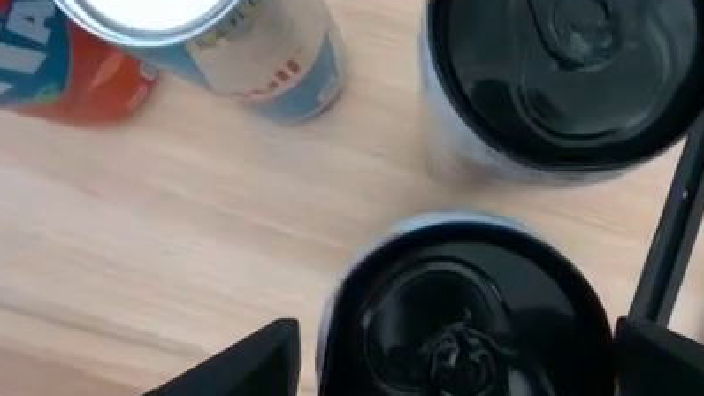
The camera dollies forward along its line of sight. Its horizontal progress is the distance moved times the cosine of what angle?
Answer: 83 deg
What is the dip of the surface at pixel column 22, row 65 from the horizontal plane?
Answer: 88 deg
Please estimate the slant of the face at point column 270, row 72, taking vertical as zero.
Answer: 0 deg
